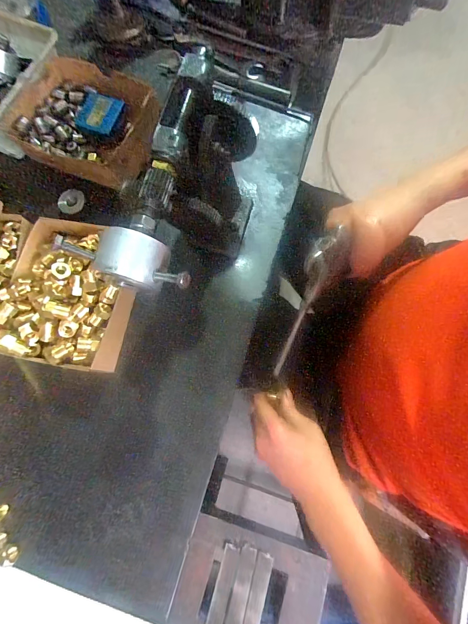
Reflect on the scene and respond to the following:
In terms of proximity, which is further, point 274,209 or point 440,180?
point 274,209

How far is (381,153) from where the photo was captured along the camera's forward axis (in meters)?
1.22

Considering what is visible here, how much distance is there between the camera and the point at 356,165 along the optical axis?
121.8 cm

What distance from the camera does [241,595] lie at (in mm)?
489

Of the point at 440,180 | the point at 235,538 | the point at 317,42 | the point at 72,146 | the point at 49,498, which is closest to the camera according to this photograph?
the point at 440,180

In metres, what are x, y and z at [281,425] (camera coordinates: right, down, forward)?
(0.050, 0.120, 0.320)

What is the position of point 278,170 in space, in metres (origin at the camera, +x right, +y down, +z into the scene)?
(0.060, -0.191, 0.411)

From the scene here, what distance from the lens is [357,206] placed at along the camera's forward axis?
311 mm

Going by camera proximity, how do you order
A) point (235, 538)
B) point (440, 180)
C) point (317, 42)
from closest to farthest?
point (440, 180) < point (317, 42) < point (235, 538)

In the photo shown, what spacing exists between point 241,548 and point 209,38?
0.80 m

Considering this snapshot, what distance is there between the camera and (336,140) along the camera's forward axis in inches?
46.37

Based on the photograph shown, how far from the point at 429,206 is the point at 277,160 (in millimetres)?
204

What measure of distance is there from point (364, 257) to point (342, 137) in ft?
3.60

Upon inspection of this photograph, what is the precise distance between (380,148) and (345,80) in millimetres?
282

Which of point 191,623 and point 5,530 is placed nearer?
point 5,530

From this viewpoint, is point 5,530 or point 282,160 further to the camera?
point 282,160

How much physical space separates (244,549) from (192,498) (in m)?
0.27

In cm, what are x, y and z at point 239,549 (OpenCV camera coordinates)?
(1.0, 39.2, 50.2)

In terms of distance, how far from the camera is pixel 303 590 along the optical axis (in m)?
0.48

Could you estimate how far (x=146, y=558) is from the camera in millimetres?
313

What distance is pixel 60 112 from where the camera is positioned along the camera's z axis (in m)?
0.42

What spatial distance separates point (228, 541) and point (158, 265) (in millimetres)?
513

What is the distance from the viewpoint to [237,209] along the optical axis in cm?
38.4
